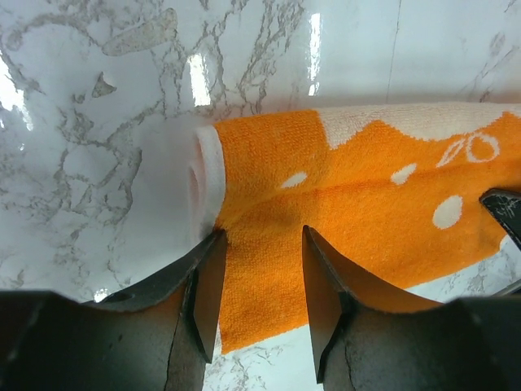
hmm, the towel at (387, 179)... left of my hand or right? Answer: right
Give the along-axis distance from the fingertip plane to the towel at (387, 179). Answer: about 33 mm
